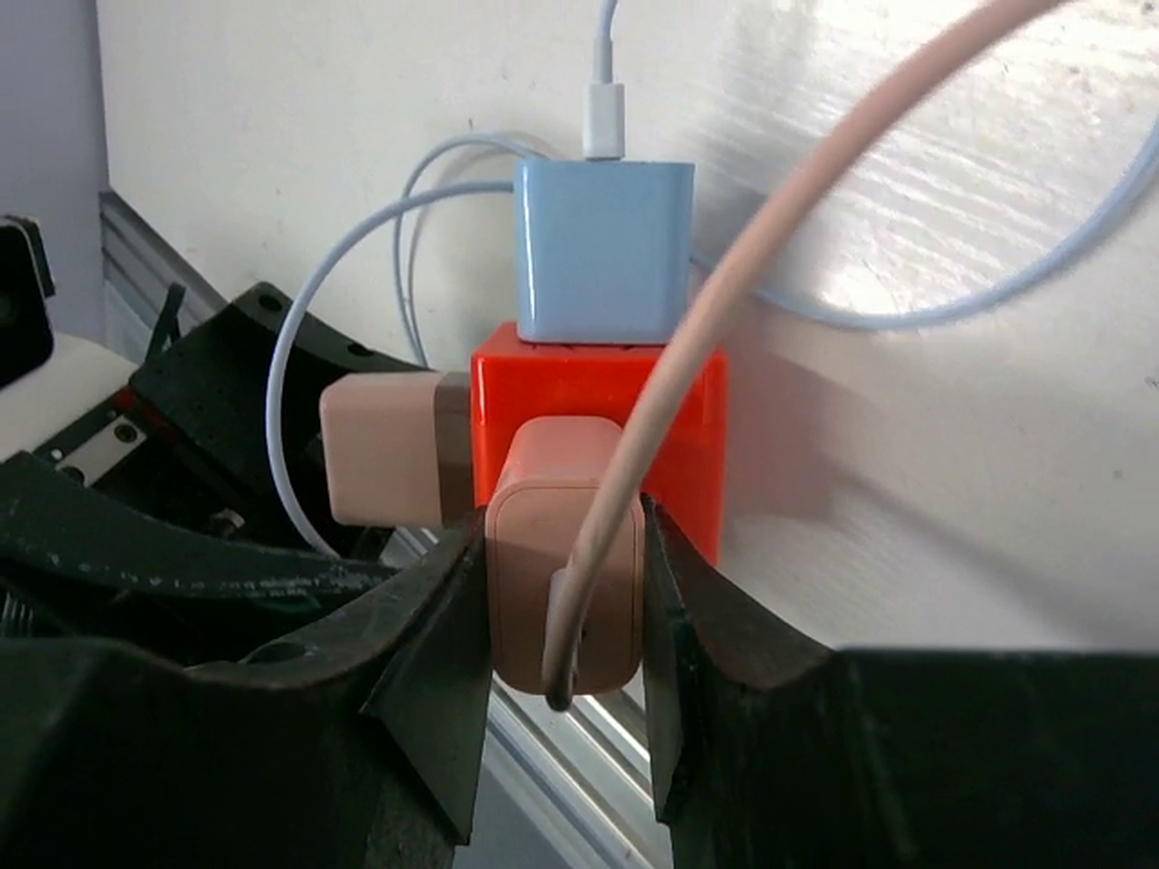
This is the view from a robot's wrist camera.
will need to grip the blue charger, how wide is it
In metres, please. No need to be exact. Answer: 0.04m.
